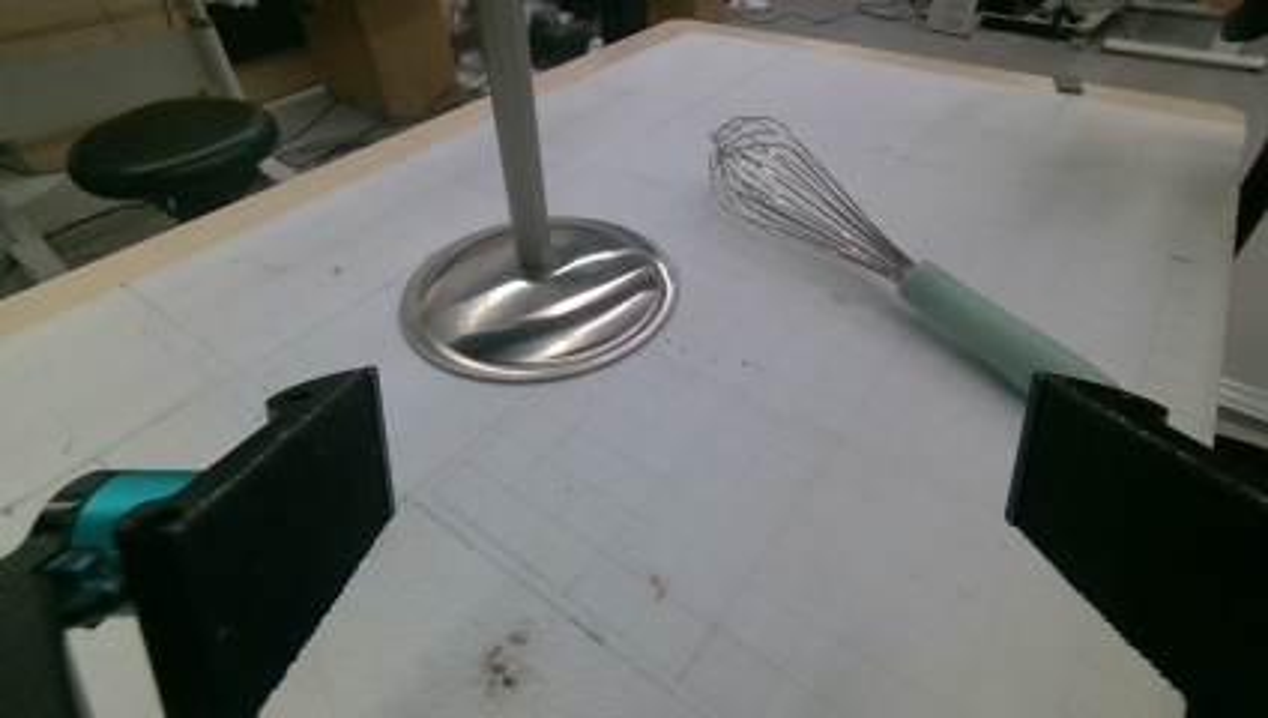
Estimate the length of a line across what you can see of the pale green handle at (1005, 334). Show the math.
Actual span ≈ 2.4 cm
Edges: (988, 363), (1017, 317)
Span in pixels = √((1017 - 988)² + (363 - 317)²) = 54 px
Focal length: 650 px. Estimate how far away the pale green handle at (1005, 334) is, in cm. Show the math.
Distance = focal length × actual span / span in pixels = 650 × 2.4 / 54 = 28.9 cm
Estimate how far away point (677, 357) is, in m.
0.312
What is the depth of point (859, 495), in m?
0.250
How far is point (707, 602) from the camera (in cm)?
21.9
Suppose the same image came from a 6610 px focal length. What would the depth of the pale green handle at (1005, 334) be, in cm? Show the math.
Distance = focal length × actual span / span in pixels = 6610 × 2.4 / 54 = 293.8 cm
